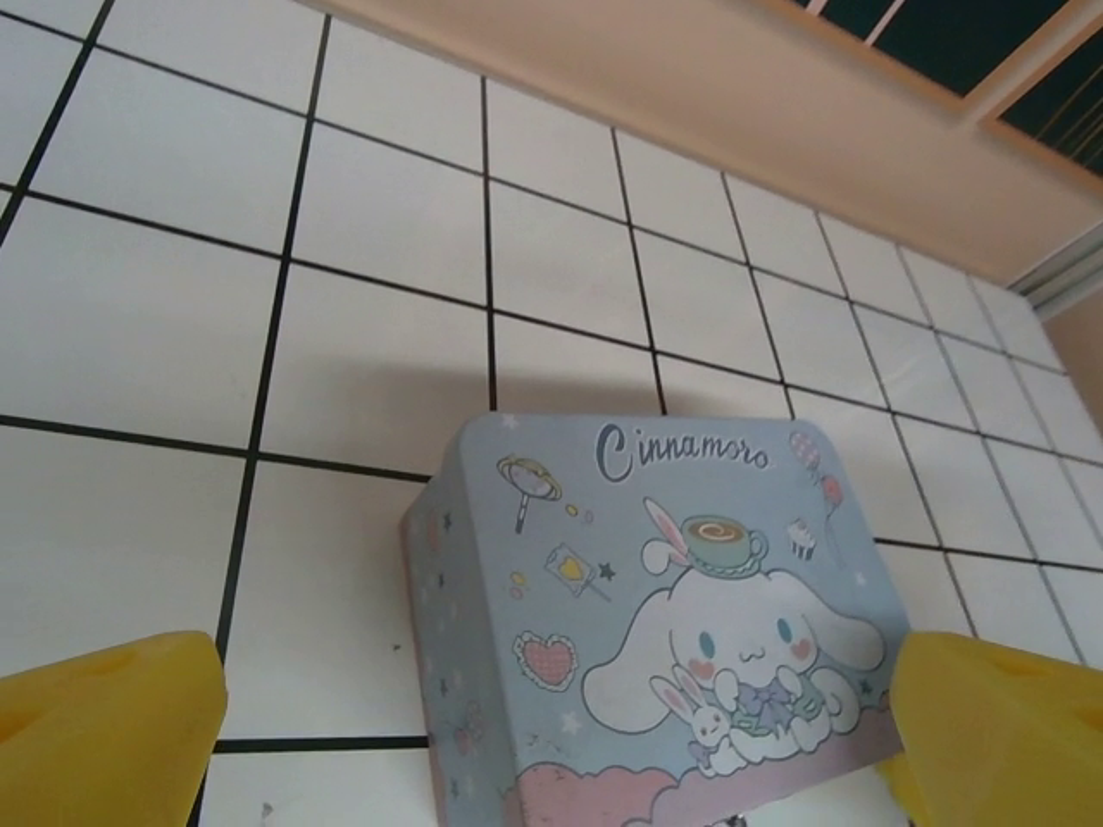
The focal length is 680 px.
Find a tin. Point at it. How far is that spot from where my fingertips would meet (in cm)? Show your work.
Where the fingertips would meet: pixel (558, 665), depth ~ 9.4 cm
Tin: pixel (673, 588), depth ~ 21.9 cm
Forward = object depth - fingertip depth = 21.9 - 9.4 = 12.5 cm
Right of the fingertips ~ 3.9 cm
Down from the fingertips ~ 2.1 cm
Straight-line distance = sqrt(forward**2 + right**2 + down**2) = sqrt(12.5**2 + 3.9**2 + 2.1**2) = 13.3 cm
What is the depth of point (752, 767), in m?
0.200
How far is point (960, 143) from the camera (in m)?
0.570
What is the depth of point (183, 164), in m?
0.306
